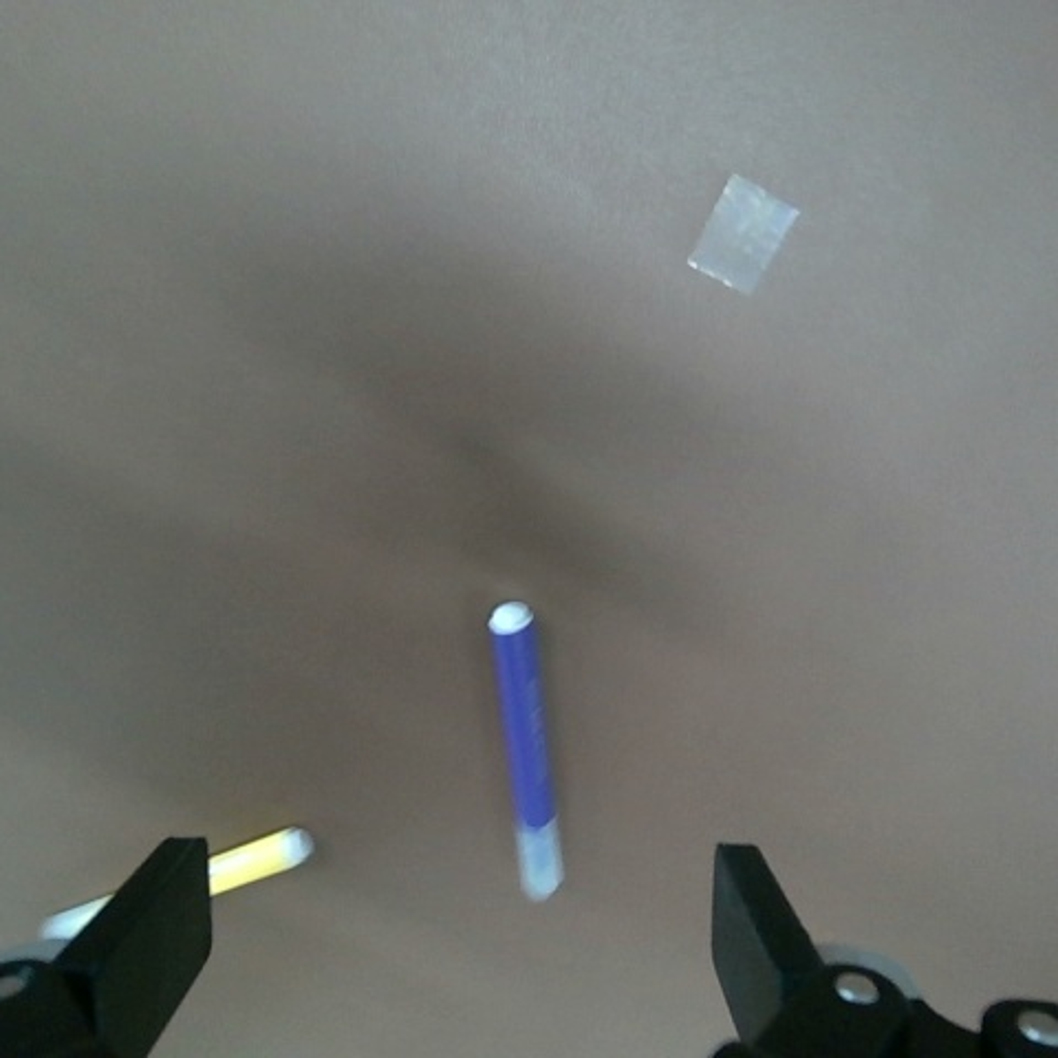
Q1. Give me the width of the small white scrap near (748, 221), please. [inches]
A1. 0.9 in

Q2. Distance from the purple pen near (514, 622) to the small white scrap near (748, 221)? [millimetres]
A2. 159 mm

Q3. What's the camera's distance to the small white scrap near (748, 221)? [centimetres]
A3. 26.8 cm

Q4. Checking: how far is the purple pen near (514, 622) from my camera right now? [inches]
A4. 12.6 in

